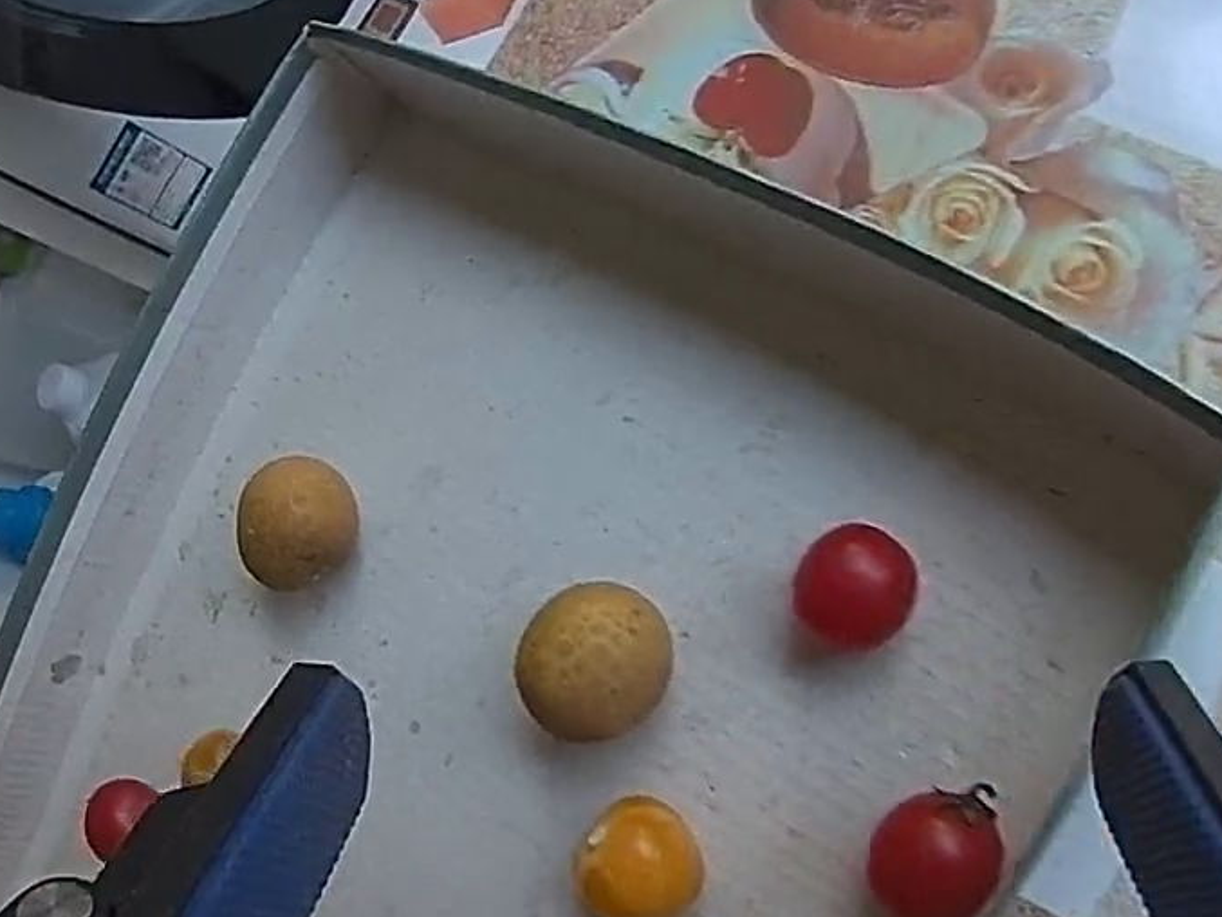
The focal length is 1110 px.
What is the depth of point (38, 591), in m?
0.226
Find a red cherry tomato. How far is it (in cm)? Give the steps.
Pixel: (849, 578)
Edge pixels: (821, 638), (890, 534)
Size in pixels = sqrt((890 - 821)^2 + (638 - 534)^2) = 125 px
True size: about 2.0 cm
Depth = focal length * true size / size in pixels = 1110 * 2.0 / 125 = 17.8 cm
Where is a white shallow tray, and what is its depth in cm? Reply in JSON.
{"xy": [569, 351], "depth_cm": 22.0}
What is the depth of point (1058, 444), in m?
0.182
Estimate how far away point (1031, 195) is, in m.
0.197
